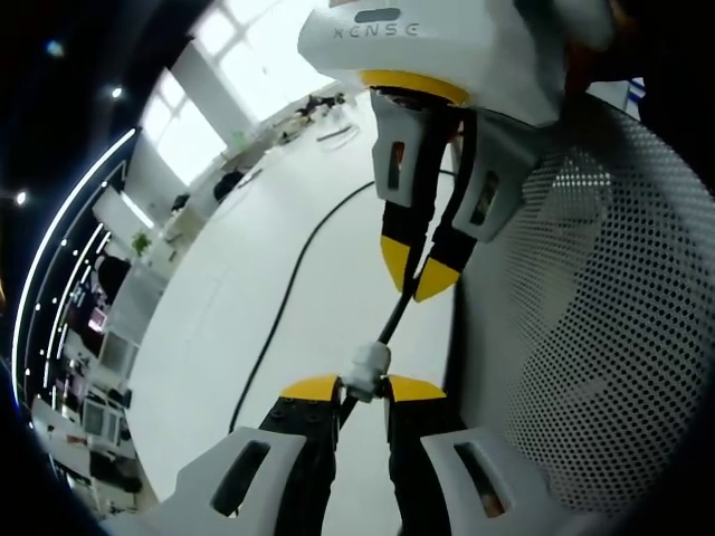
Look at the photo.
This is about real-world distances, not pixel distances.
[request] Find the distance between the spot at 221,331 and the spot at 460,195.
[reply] 50.6 cm.
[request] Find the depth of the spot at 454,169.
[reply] 40.8 cm.
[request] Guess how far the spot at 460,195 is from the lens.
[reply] 10.0 cm.
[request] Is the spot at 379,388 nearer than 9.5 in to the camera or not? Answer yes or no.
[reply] Yes.
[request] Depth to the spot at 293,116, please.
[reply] 130.2 cm.
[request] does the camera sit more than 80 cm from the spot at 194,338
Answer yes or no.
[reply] No.
